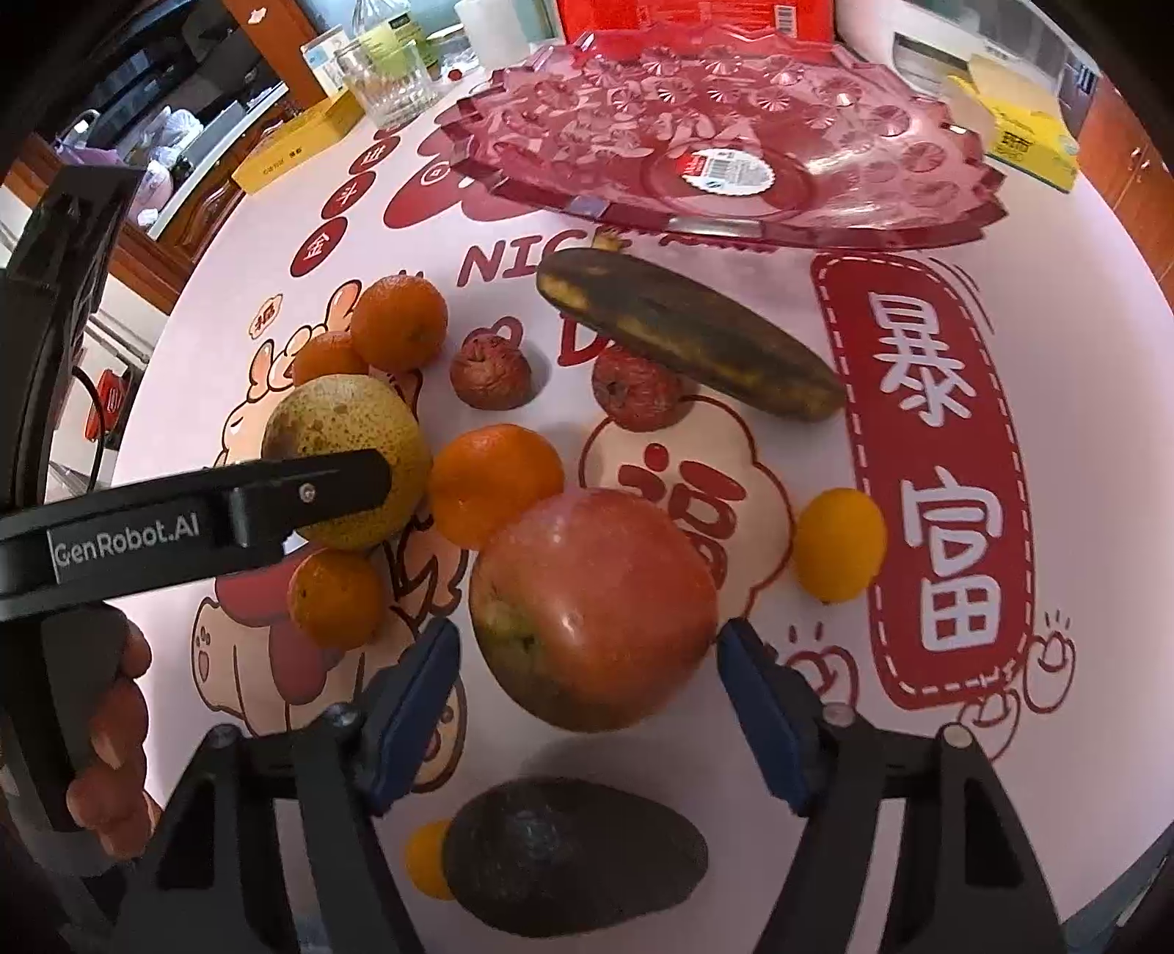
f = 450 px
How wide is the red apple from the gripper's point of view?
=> ~0.062 m
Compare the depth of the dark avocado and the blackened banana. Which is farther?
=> the blackened banana
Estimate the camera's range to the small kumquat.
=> ~0.118 m
